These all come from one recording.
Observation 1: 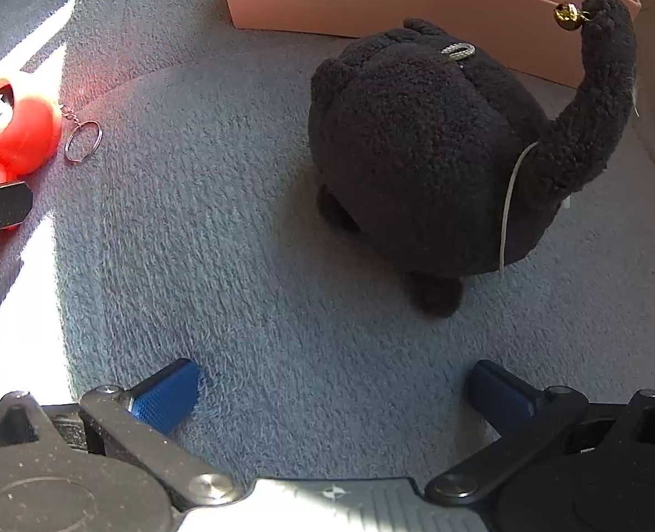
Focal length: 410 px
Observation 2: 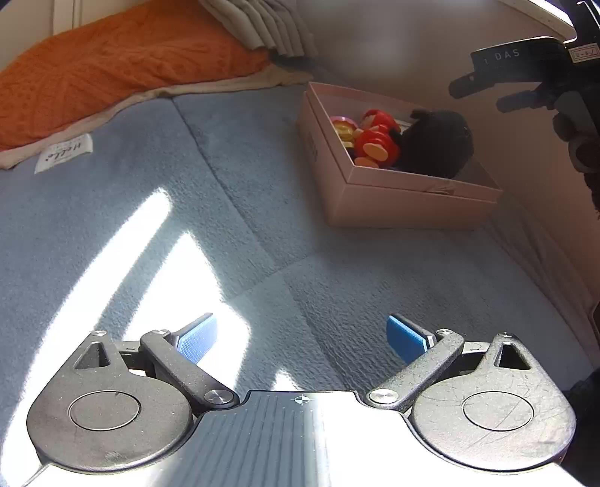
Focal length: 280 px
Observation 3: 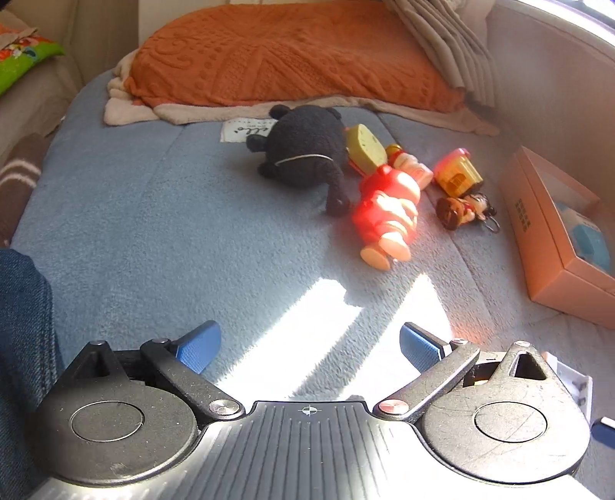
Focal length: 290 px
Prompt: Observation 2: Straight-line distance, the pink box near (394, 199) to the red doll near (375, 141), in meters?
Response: 0.082 meters

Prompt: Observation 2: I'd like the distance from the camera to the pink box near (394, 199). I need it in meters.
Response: 0.232 meters

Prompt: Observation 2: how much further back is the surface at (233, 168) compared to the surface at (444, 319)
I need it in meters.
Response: 0.067 meters

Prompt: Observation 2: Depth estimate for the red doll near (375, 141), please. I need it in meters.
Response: 0.274 meters

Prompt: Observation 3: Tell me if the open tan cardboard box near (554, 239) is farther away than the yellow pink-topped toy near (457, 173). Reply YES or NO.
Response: NO

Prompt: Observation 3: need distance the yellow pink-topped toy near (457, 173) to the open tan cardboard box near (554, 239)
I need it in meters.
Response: 0.120 meters

